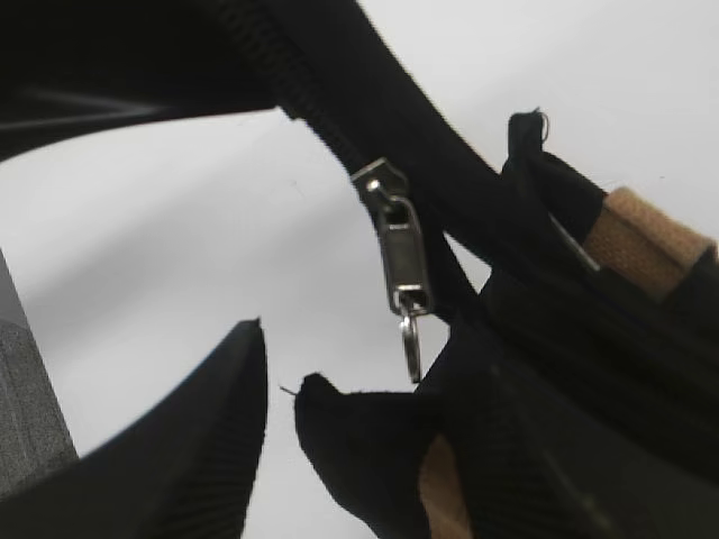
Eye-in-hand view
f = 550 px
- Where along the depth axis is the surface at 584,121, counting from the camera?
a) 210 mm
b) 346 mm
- b
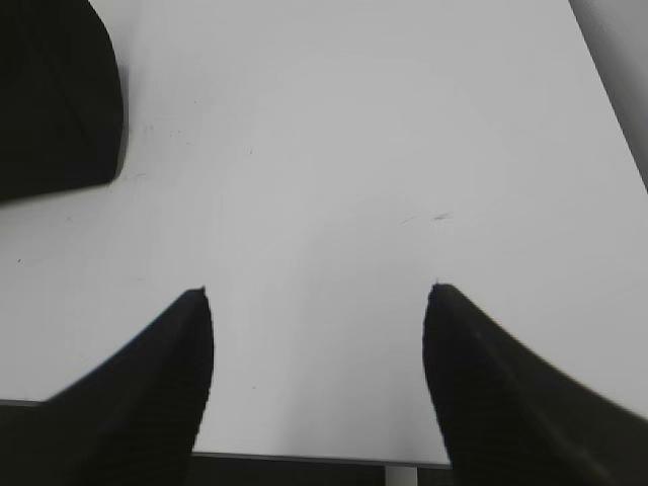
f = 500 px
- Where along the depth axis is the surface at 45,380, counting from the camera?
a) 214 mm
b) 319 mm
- b
